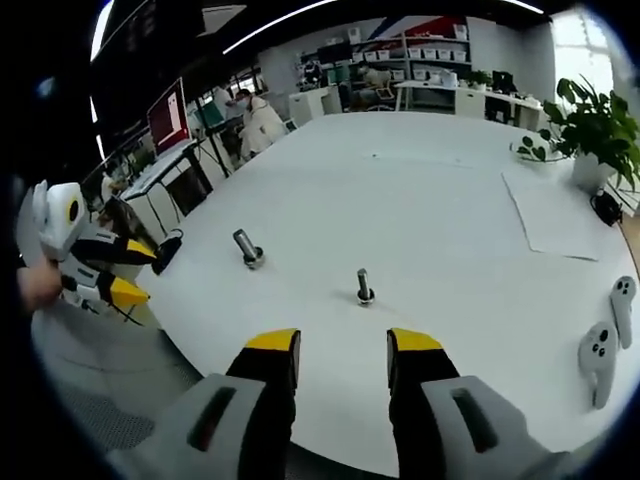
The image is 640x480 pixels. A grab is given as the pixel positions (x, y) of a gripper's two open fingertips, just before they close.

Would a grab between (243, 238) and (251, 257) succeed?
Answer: Yes

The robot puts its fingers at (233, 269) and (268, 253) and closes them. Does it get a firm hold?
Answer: No

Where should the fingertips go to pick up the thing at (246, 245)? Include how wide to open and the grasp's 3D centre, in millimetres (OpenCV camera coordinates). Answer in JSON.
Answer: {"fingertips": [[231, 255], [263, 238]], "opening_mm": 59, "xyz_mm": [-135, 13, 304]}

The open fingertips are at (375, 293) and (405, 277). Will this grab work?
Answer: No

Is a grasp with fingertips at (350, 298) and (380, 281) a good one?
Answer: Yes

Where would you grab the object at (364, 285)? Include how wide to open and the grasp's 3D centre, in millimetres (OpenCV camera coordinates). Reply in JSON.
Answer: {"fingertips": [[349, 284], [380, 292]], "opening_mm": 37, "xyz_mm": [32, 55, 228]}

